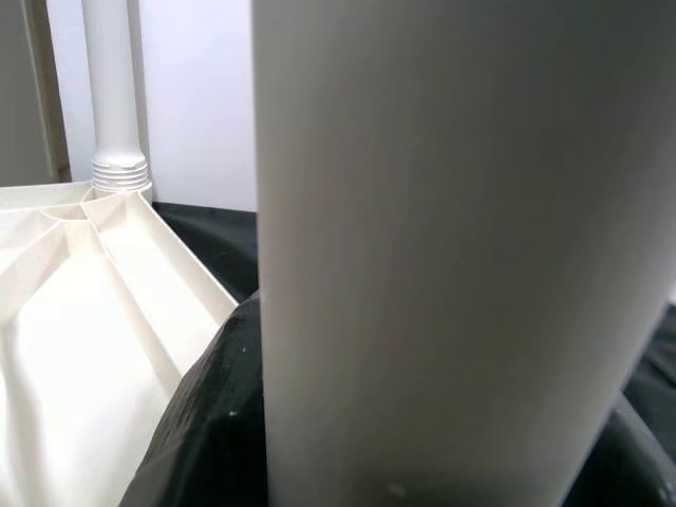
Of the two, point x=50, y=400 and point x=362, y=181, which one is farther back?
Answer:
Point x=50, y=400.
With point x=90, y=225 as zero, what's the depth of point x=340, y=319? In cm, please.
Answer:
-35.5 cm.
